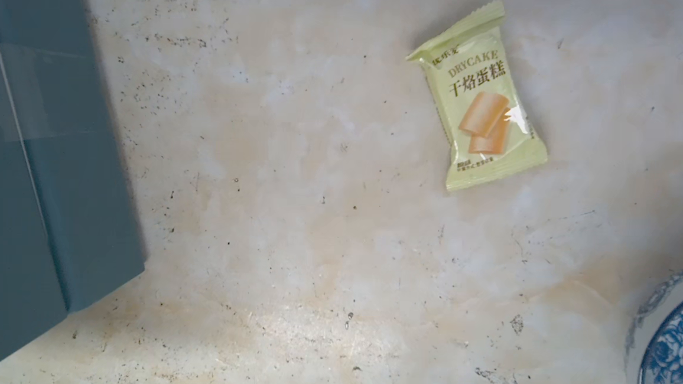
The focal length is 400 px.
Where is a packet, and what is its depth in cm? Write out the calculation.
Location: (496, 146)
Opposite edges: (453, 26), (500, 178)
Apparent size = sqrt((500 - 453)**2 + (178 - 26)**2) = 159 px
True size ~ 8.2 cm
Depth = focal length * true size / apparent size = 400 * 8.2 / 159 = 20.6 cm
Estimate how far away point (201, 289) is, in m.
0.289
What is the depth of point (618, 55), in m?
0.210
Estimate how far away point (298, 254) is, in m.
0.268
